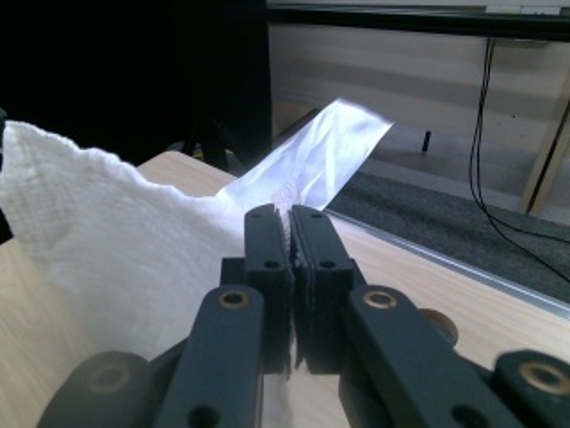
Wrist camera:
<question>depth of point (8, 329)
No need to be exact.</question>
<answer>43 cm</answer>
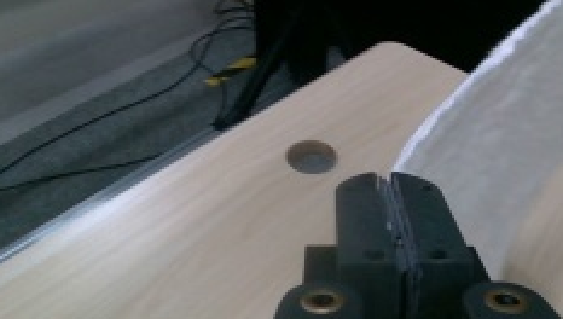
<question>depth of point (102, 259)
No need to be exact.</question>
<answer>41 cm</answer>
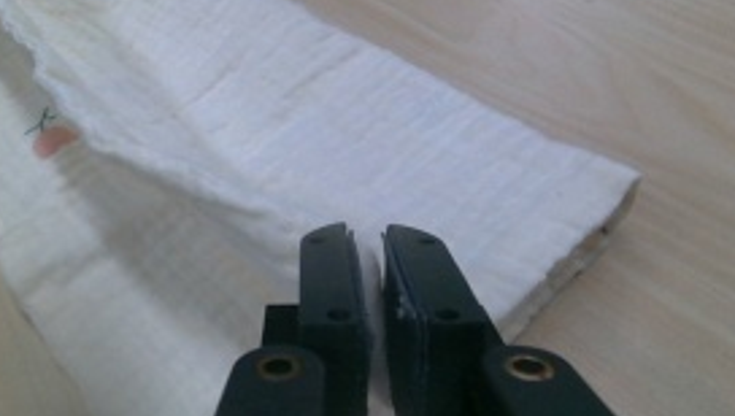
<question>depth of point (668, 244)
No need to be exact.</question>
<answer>17 cm</answer>
